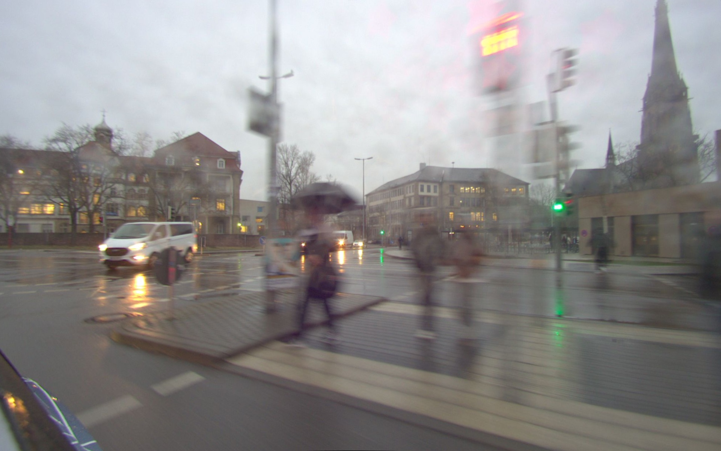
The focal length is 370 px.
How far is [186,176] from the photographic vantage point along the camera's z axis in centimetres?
6345

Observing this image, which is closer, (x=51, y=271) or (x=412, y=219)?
(x=412, y=219)

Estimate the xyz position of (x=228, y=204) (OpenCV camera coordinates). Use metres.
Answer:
(-26.26, -4.01, 78.03)

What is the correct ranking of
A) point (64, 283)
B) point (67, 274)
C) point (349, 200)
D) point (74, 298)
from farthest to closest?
1. point (67, 274)
2. point (64, 283)
3. point (74, 298)
4. point (349, 200)

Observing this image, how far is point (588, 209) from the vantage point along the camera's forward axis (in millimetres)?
29601

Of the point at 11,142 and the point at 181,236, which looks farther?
the point at 11,142

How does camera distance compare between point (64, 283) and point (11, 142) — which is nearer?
point (64, 283)

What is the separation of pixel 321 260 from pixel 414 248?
60.0 inches

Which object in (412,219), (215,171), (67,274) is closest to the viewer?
(412,219)

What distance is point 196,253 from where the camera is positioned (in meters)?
19.3

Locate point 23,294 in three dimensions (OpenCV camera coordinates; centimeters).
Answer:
(-854, 176, 965)

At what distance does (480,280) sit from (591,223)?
29733 mm

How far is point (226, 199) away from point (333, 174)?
77.9 meters

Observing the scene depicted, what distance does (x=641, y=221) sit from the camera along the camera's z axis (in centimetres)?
2627

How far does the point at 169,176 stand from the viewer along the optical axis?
6012cm

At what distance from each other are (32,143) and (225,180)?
101ft

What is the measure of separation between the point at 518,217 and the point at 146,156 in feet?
181

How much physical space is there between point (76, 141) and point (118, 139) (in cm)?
645

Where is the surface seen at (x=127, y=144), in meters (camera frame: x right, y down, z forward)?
(-35.28, -12.07, 58.14)

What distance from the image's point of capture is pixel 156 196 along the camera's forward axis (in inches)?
2783

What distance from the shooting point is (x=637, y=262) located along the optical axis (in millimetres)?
21654

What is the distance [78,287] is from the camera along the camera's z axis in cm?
1091

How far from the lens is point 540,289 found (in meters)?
5.90
